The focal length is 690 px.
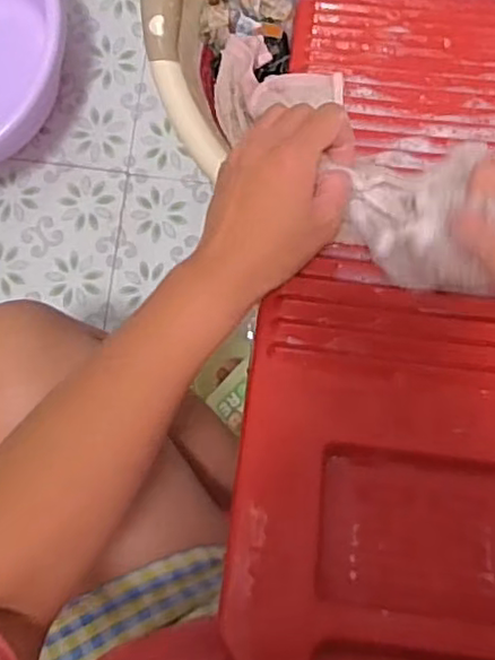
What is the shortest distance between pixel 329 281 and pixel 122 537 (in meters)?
0.238

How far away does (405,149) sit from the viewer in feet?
1.507

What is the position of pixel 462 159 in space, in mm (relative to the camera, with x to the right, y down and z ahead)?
(140, -110, 435)

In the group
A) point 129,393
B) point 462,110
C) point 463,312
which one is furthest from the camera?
point 462,110

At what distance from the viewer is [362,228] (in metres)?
0.412

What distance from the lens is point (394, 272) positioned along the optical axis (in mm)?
403

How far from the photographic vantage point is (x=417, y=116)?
1.573 feet

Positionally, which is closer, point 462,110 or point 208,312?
point 208,312

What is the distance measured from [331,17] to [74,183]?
497 millimetres

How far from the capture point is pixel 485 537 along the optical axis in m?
0.375

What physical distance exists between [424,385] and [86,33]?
746 mm

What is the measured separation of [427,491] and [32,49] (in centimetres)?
84.9

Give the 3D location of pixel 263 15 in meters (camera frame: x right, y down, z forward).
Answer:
(0.014, -0.260, 0.541)

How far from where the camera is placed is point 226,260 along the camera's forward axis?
0.378 m

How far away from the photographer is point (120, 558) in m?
0.506

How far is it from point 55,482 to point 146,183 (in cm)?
62.7

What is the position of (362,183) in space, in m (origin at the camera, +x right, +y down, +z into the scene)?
(0.068, -0.087, 0.399)

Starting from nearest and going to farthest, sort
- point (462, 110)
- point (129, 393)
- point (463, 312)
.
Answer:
point (129, 393)
point (463, 312)
point (462, 110)

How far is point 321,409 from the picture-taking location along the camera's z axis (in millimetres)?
388

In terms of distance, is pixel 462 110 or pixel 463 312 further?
pixel 462 110

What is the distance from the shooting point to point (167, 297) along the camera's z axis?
378 mm

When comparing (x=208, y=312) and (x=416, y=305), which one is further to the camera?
(x=416, y=305)

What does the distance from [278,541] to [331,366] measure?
9.7cm
